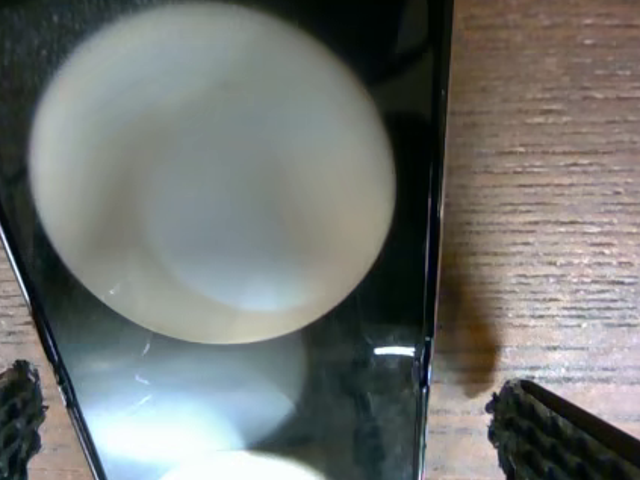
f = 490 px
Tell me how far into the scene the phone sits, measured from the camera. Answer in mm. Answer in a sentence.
The phone sits 103 mm from the camera.

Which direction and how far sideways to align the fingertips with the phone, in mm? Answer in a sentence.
Centering the tool tip on the phone calls for a sideways translation of 4 mm right.

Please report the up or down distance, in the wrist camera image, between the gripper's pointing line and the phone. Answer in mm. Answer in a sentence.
In the gripper's own frame, the phone's up/down displacement from the approach line is 7 mm down.

